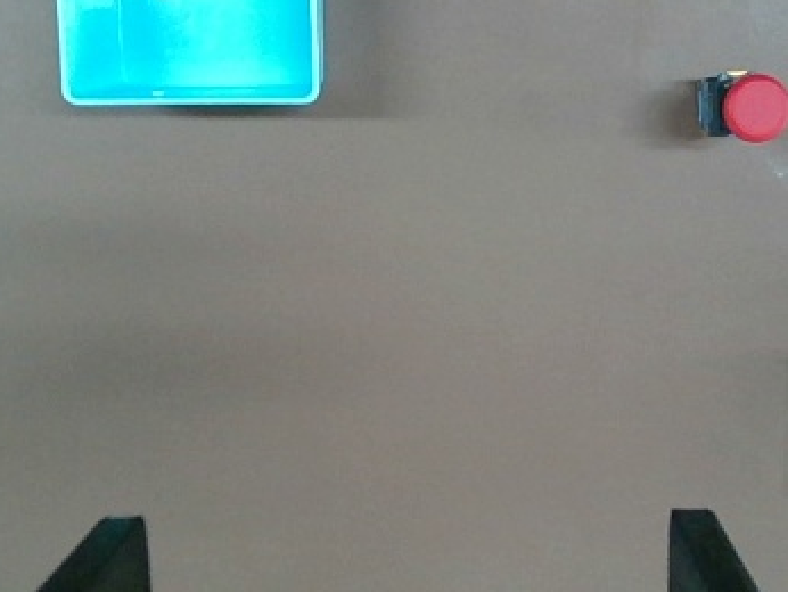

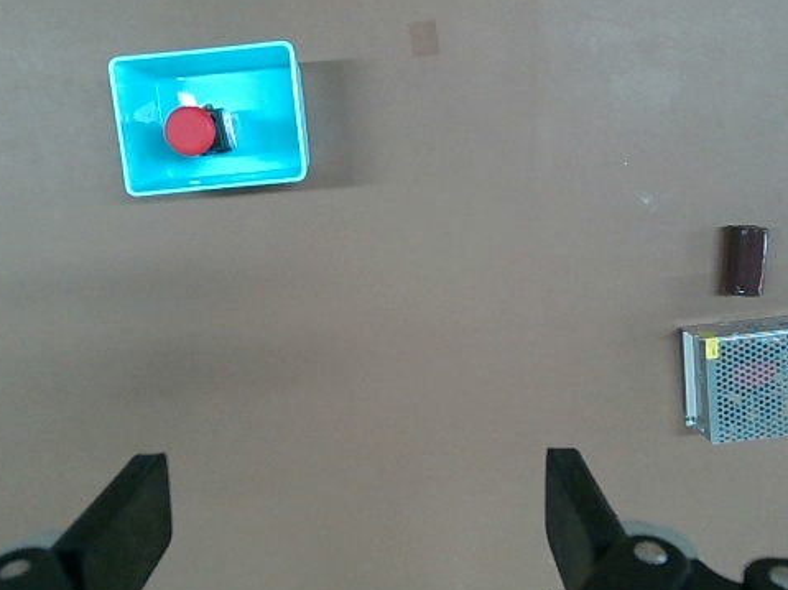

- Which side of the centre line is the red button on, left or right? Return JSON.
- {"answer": "left"}
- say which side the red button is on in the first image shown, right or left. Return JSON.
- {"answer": "right"}
